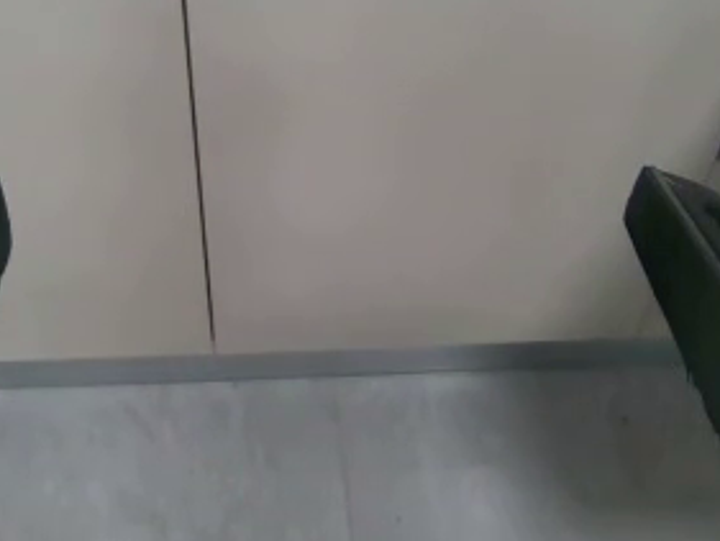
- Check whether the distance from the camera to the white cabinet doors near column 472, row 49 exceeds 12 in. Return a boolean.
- True
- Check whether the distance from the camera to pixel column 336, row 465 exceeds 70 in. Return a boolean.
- False
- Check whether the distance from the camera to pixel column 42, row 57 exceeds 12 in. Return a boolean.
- True
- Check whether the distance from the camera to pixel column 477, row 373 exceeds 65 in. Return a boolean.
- False
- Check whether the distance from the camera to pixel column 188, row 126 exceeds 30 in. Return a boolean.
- False
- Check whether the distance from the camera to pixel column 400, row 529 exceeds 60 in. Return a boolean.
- False
